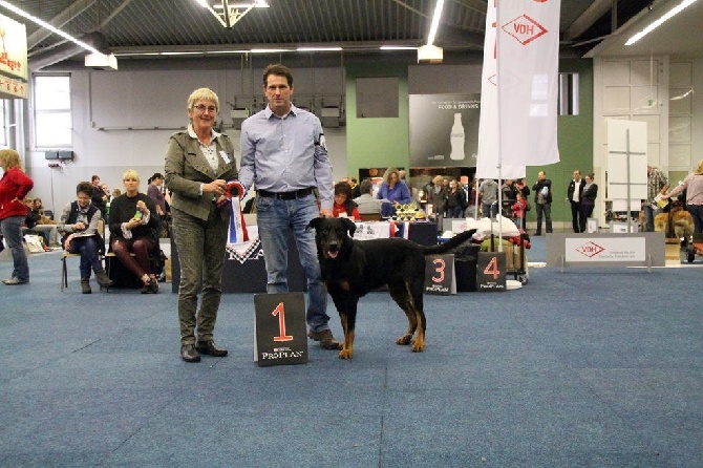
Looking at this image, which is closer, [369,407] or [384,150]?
[369,407]

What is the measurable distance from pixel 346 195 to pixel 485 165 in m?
1.44

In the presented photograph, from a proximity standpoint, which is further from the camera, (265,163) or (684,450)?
(265,163)

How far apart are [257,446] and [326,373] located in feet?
3.40

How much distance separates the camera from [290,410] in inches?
105

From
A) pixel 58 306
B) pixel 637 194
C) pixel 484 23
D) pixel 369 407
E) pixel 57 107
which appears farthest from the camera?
pixel 57 107

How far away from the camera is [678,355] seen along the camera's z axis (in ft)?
11.7

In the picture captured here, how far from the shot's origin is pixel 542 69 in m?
6.26

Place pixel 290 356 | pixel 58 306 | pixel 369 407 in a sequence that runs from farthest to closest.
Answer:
pixel 58 306
pixel 290 356
pixel 369 407

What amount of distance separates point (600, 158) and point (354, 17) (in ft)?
25.2

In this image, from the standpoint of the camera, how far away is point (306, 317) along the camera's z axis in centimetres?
398

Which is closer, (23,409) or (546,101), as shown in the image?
(23,409)

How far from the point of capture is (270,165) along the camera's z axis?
3625 mm

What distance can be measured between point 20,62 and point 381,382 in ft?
25.0

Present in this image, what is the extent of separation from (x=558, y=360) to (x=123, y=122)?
1829 cm

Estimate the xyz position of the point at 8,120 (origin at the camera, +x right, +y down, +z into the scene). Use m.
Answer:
(-9.65, -3.21, 18.81)

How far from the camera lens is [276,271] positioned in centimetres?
371

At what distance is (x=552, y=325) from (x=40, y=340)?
3.38 metres

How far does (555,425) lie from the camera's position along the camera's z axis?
242 centimetres

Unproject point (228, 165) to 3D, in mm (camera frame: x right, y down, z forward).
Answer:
(-680, -379, 3680)

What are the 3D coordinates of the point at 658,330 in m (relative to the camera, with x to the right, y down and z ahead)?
(1.98, 0.62, 4.31)

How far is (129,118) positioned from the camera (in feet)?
64.1

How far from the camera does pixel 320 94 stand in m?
19.0
